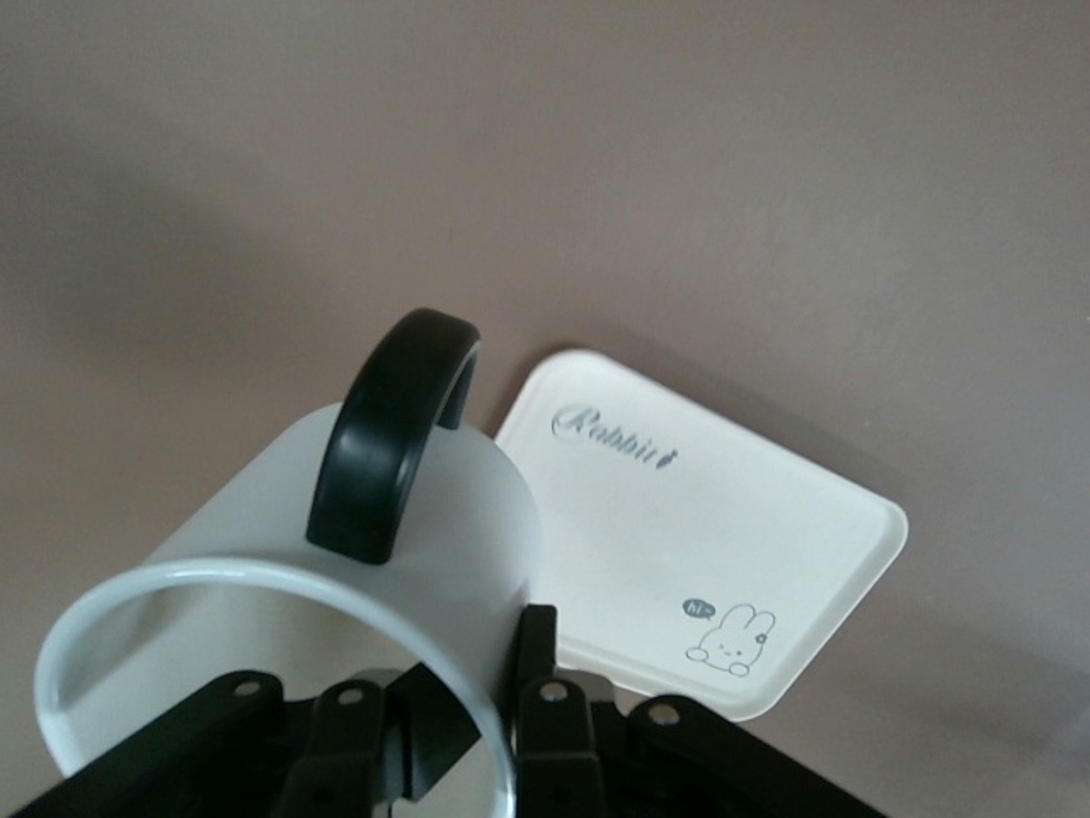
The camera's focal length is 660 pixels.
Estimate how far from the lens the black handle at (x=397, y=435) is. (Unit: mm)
roughly 109 millimetres
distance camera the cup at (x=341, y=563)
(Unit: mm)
roughly 111 millimetres
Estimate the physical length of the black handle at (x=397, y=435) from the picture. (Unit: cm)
roughly 5 centimetres
